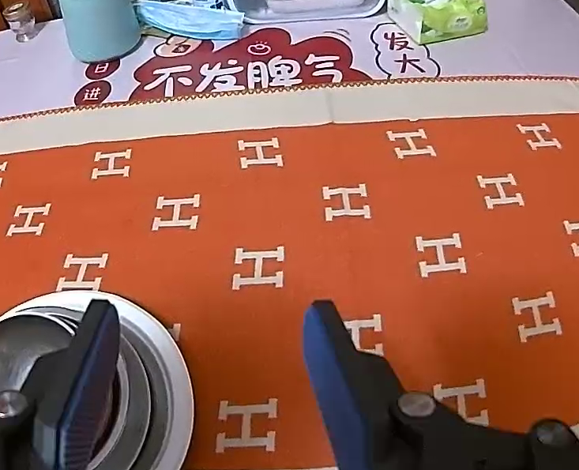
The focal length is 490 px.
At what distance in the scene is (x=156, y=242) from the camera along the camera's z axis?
472 mm

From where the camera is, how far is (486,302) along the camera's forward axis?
1.381 ft

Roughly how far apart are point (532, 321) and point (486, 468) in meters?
0.375

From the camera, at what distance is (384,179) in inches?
20.11

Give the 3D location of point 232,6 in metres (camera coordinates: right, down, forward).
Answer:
(-0.080, -0.351, 0.682)

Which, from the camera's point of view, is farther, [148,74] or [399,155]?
[148,74]

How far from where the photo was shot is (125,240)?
47.3 cm

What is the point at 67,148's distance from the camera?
55.9 cm

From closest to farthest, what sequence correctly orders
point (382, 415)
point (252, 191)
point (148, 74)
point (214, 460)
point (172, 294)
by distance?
point (382, 415), point (214, 460), point (172, 294), point (252, 191), point (148, 74)

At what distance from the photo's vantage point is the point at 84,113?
1.974 ft

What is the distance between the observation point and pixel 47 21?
0.792 metres

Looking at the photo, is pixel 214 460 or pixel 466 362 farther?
pixel 466 362

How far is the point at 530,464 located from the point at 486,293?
0.372 metres

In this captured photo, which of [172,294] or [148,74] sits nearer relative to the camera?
[172,294]

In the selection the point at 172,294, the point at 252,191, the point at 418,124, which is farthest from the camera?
the point at 418,124

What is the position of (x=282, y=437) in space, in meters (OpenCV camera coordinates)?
(-0.001, 0.160, 0.359)

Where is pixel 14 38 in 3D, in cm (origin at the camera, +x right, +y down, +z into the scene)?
(-52.1, -37.5, 76.1)

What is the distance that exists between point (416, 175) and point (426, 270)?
0.391 ft

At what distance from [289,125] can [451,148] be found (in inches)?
7.69

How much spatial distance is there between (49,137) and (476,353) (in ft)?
1.853

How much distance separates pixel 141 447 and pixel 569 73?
73.2 cm

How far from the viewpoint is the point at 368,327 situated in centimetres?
41.3

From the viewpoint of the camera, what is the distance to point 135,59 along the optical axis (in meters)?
0.676
